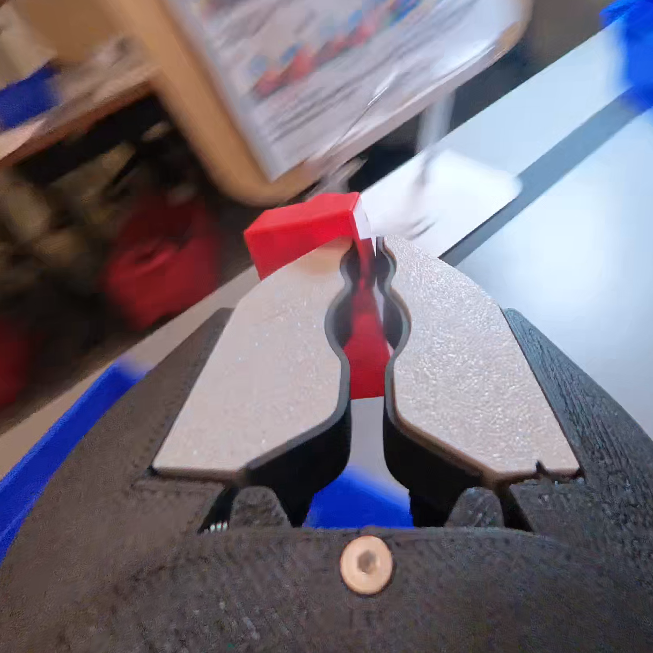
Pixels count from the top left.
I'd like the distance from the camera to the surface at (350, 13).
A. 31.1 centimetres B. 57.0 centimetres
A.
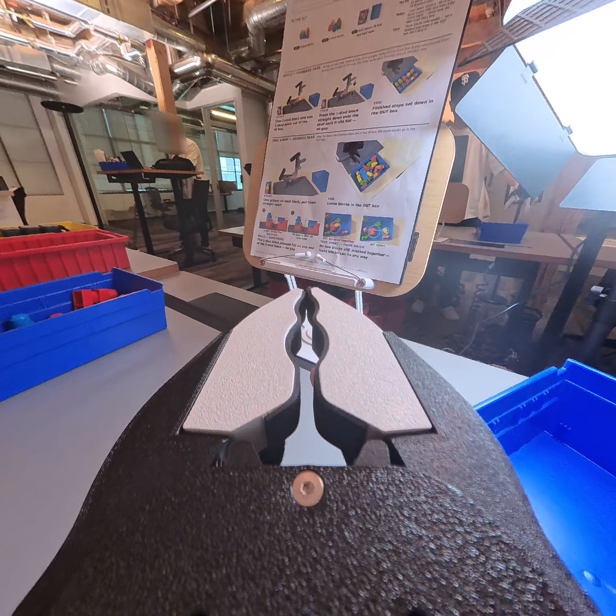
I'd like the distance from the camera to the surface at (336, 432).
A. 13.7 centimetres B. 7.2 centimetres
B.
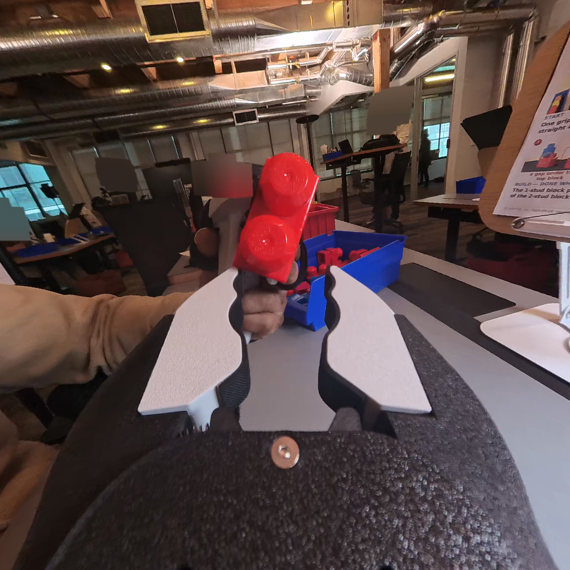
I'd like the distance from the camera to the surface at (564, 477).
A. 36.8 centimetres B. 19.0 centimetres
B.
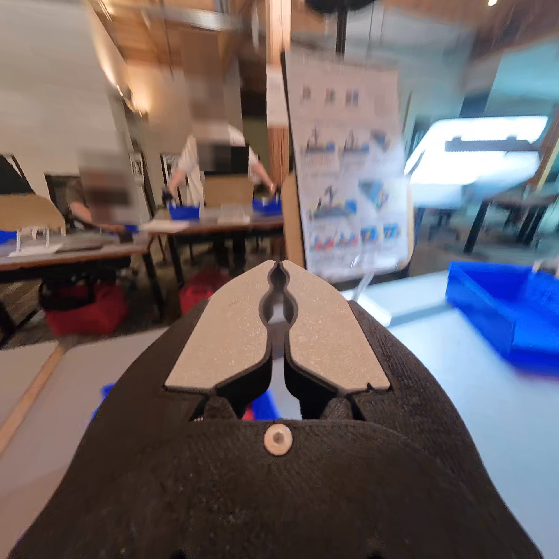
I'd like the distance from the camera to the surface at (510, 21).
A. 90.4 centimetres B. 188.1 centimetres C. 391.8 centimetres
C.
